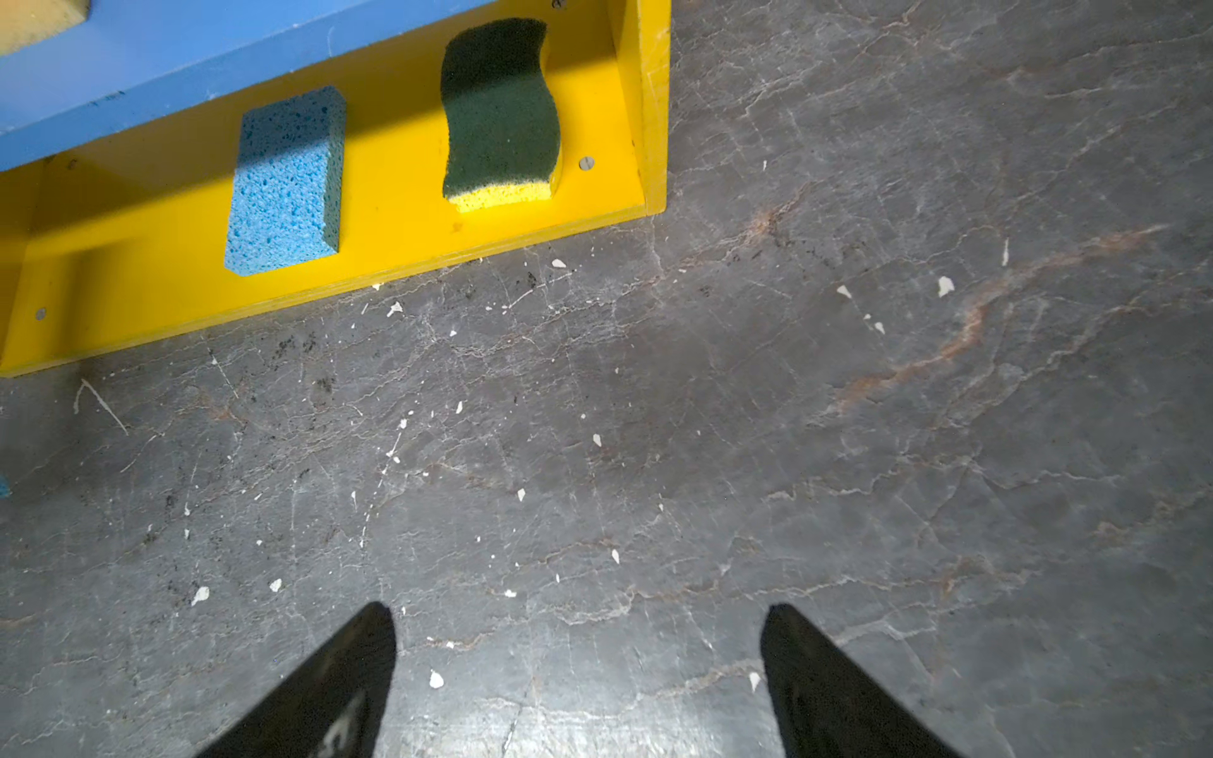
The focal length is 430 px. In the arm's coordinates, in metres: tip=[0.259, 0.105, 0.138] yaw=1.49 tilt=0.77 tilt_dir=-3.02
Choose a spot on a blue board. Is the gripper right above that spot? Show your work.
Blue board: pixel (153, 56)
Going straight down, the gripper lands at: (624, 558)
Offset right in the picture ≈ -0.147 m
Offset up in the picture ≈ 0.169 m
Picture right, in the arm's axes = (cos(yaw), sin(yaw)) = (cos(1.49), sin(1.49)) = (0.081, 0.997)
Picture up, in the arm's axes = (-sin(yaw), cos(yaw)) = (-0.997, 0.081)
Move = offset right × picture right + offset up × picture up = -0.147 × (0.081, 0.997) + 0.169 × (-0.997, 0.081) = (-0.180, -0.133) m
Goal = tip + move = (0.259, 0.105) + (-0.180, -0.133) = (0.079, -0.028) m
Length of the move = √((-0.180)² + (-0.133)²) = 0.224 m
Lined up (within 0.02 m)? 0.224 ≥ 0.02, so no
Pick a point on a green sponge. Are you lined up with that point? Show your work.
Green sponge: pixel (503, 164)
Going straight down, the gripper lands at: (624, 558)
Offset right in the picture ≈ -0.060 m
Offset up in the picture ≈ 0.203 m
Picture right, in the arm's axes = (cos(yaw), sin(yaw)) = (cos(1.49), sin(1.49)) = (0.081, 0.997)
Picture up, in the arm's axes = (-sin(yaw), cos(yaw)) = (-0.997, 0.081)
Move = offset right × picture right + offset up × picture up = -0.060 × (0.081, 0.997) + 0.203 × (-0.997, 0.081) = (-0.207, -0.043) m
Goal = tip + move = (0.259, 0.105) + (-0.207, -0.043) = (0.052, 0.062) m
Length of the move = √((-0.207)² + (-0.043)²) = 0.211 m
Lined up (within 0.02 m)? 0.211 ≥ 0.02, so no
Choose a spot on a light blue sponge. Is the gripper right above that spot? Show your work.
Light blue sponge: pixel (284, 222)
Going straight down, the gripper lands at: (624, 558)
Offset right in the picture ≈ -0.212 m
Offset up in the picture ≈ 0.193 m
Picture right, in the arm's axes = (cos(yaw), sin(yaw)) = (cos(1.49), sin(1.49)) = (0.081, 0.997)
Picture up, in the arm's axes = (-sin(yaw), cos(yaw)) = (-0.997, 0.081)
Move = offset right × picture right + offset up × picture up = -0.212 × (0.081, 0.997) + 0.193 × (-0.997, 0.081) = (-0.210, -0.196) m
Goal = tip + move = (0.259, 0.105) + (-0.210, -0.196) = (0.049, -0.091) m
Length of the move = √((-0.210)² + (-0.196)²) = 0.287 m
Lined up (within 0.02 m)? 0.287 ≥ 0.02, so no
